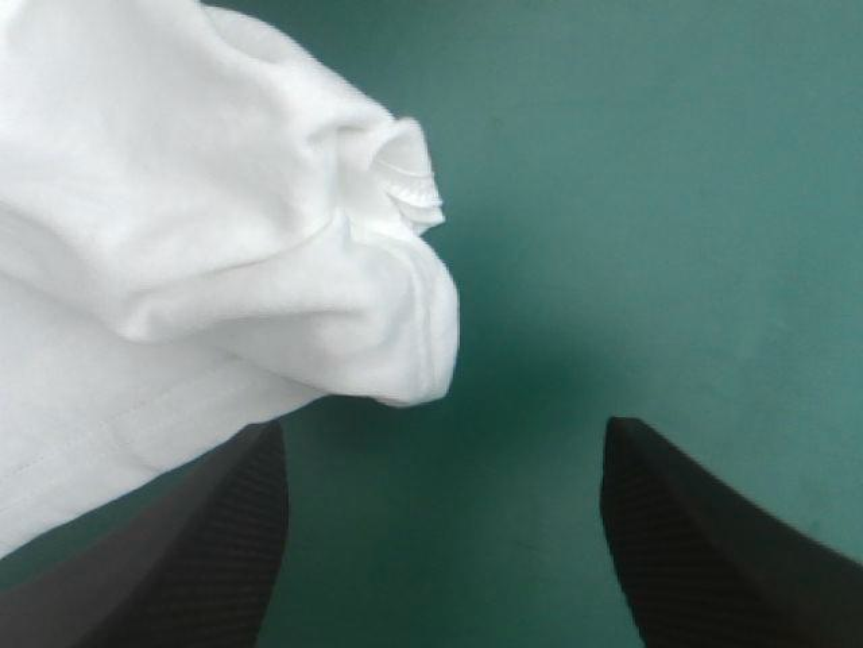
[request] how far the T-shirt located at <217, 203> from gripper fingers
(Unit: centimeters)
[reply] 7.1 centimetres.
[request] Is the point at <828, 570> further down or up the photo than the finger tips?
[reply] Down.
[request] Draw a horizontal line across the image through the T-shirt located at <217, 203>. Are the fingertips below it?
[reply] Yes.
